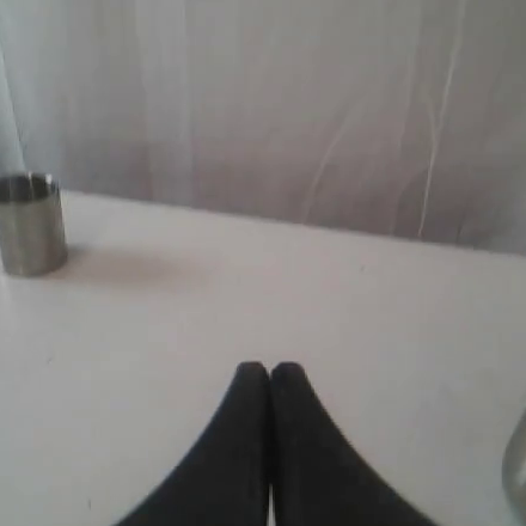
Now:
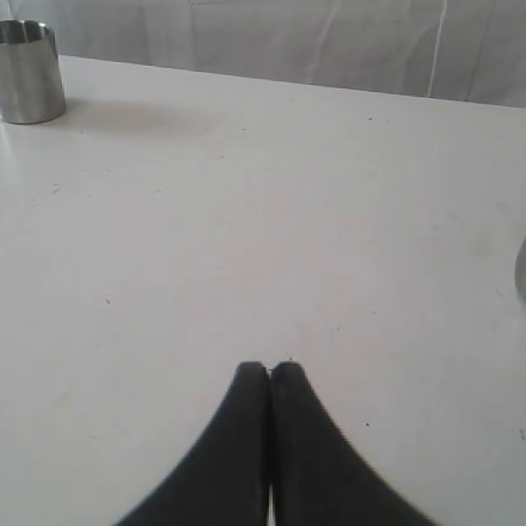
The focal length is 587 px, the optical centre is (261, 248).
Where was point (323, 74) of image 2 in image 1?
[318, 212]
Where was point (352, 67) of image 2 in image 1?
[345, 207]
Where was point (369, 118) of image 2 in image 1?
[361, 266]
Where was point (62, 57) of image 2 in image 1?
[66, 198]
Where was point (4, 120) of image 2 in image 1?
[5, 272]
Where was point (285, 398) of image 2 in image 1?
on the gripper
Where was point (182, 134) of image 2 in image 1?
[178, 286]
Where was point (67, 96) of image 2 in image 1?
[69, 243]
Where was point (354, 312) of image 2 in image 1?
hidden
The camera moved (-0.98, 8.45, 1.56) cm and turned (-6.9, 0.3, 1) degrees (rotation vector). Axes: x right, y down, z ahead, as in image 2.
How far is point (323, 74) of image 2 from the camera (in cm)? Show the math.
In image 1: (318, 212)
Lens distortion: small
With the camera's turn undone = (318, 212) rotated by (6.9, -0.3, -1) degrees = (314, 139)
Shift in y = 139 - 74 = 65 px
Pixels from centre = 139 - 248 = -109 px
Depth = (focal length · move down - pixels from centre · move ahead) / shift = (587 · 8.45 - (-109) · 1.56) / 65 = (4960.15 - (-170.04)) / 65 = 5130.19 / 65 = 78.9 cm
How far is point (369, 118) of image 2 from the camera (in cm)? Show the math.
In image 1: (361, 266)
Lens distortion: small
With the camera's turn undone = (361, 266) rotated by (6.9, -0.3, -1) degrees = (358, 193)
Shift in y = 193 - 118 = 75 px
Pixels from centre = 193 - 248 = -55 px
Depth = (focal length · move down - pixels from centre · move ahead) / shift = (587 · 8.45 - (-55) · 1.56) / 75 = (4960.15 - (-85.8)) / 75 = 5045.95 / 75 = 67.3 cm
